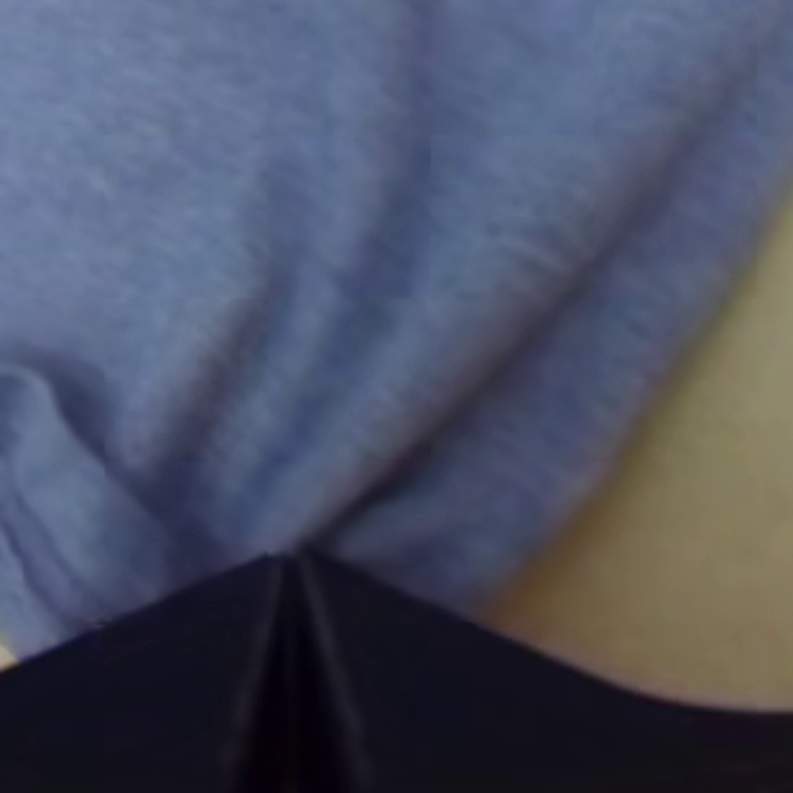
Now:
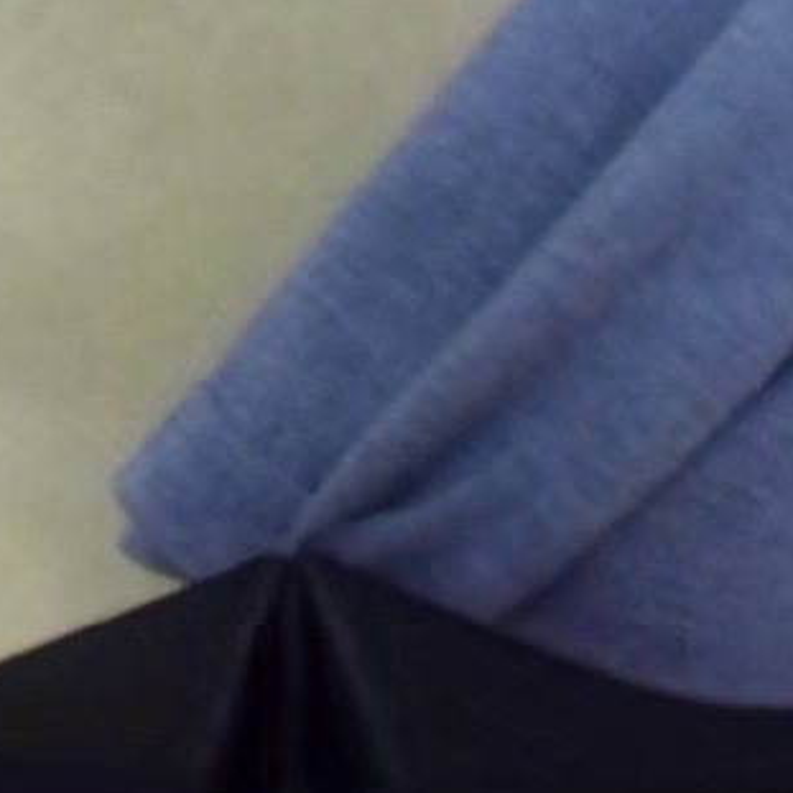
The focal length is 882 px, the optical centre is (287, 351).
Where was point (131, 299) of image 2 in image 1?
out of view
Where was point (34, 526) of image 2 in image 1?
out of view
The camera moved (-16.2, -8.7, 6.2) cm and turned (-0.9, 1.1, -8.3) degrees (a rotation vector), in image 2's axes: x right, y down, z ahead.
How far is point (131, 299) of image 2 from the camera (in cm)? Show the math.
Match in image 1: out of view, so can't triangulate
Depth ≈ 15.7 cm
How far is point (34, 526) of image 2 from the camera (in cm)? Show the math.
Match in image 1: out of view, so can't triangulate
Depth ≈ 15.5 cm
